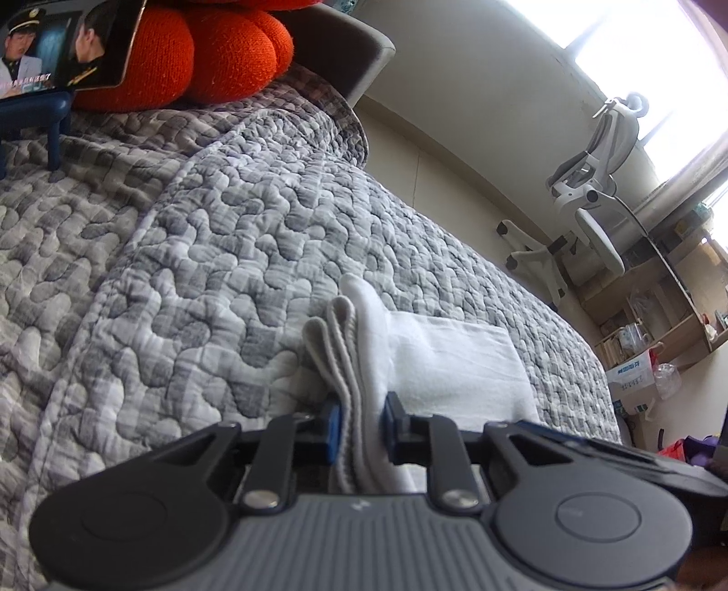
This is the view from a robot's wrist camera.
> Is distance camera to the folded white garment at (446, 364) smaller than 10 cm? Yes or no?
no
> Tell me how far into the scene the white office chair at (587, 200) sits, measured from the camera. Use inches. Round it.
around 44 in
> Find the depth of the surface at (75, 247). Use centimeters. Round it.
around 14 cm
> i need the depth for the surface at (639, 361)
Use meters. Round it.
around 1.34 m
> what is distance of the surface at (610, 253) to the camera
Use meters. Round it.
around 1.25 m
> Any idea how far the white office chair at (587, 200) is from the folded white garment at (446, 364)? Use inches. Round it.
around 55 in
